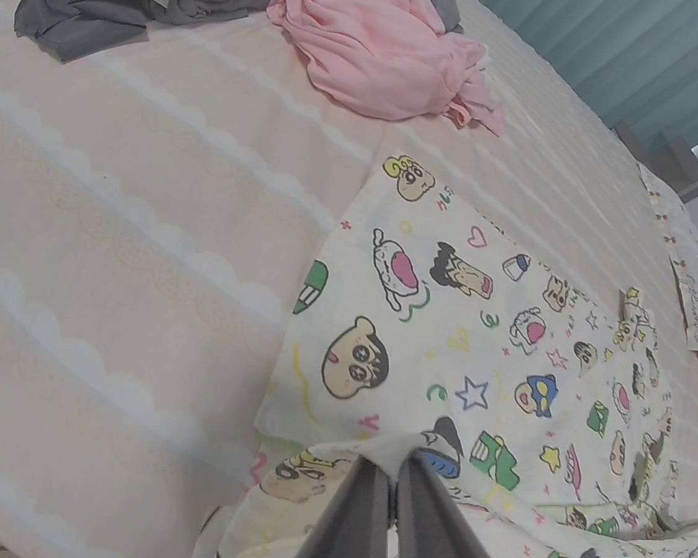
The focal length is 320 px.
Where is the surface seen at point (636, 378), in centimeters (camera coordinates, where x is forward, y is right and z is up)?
(32.8, 39.4, -13.9)

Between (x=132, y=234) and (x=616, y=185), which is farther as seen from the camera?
(x=616, y=185)

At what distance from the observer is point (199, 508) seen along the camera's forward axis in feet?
0.406

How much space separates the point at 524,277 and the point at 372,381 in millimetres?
200

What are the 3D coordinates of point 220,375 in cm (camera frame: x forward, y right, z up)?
(15.3, -6.5, -4.7)

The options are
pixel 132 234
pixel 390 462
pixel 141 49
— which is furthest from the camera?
pixel 141 49

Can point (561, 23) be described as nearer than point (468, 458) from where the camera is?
No

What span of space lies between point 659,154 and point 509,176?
167.3 centimetres

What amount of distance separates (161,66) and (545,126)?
0.628 meters

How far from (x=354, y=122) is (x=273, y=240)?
0.491ft

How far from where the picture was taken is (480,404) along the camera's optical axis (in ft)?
0.665

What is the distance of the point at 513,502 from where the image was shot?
0.485 ft

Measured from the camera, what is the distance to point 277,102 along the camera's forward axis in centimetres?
24.4

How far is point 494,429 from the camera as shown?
0.201m

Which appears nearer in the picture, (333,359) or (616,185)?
(333,359)

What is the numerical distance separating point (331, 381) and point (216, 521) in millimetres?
89

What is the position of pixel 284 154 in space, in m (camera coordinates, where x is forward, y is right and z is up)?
(0.226, -0.048, 0.090)

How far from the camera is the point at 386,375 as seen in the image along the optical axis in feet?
0.614

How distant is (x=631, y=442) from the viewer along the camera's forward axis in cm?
28.0

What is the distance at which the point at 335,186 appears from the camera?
0.769ft

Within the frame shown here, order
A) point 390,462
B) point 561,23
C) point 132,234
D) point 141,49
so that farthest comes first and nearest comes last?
point 561,23 > point 141,49 > point 132,234 > point 390,462

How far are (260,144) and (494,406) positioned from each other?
25.4 centimetres

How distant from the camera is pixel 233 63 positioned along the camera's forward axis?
0.791 feet
